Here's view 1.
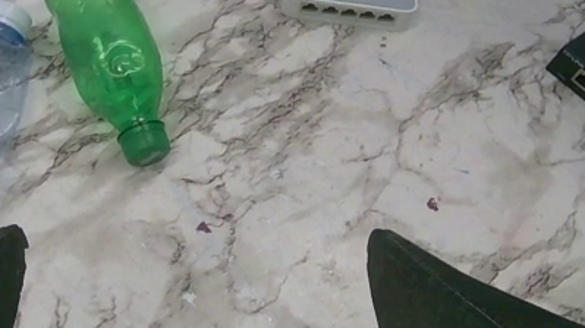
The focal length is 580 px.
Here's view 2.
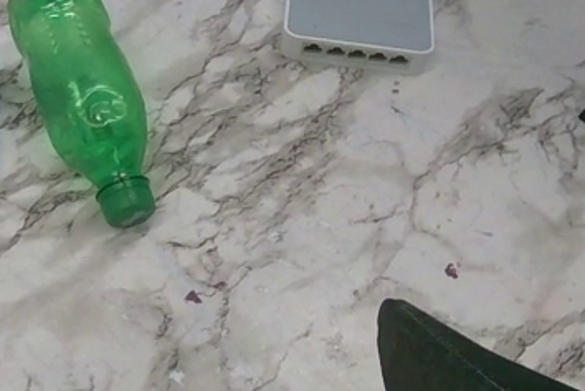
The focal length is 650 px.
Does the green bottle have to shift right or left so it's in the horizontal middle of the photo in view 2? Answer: right
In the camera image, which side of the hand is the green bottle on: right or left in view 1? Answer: left
